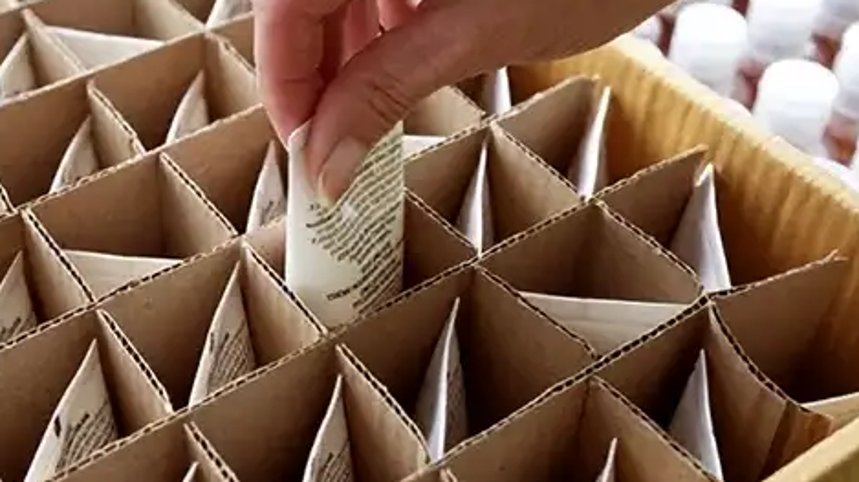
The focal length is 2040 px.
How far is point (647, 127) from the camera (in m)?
0.58
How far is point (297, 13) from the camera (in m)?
0.47
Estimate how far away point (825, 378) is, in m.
0.55
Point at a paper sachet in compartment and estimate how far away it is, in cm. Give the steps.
Location: (347, 233)
Endpoints: (330, 327), (396, 125)
Span in the image = √((396 − 330)² + (327 − 125)²) = 213 px
Actual span ≈ 5.2 cm
Distance from the camera = focal length × actual span ÷ span in the image = 2040 × 5.2 ÷ 213 = 49.8 cm
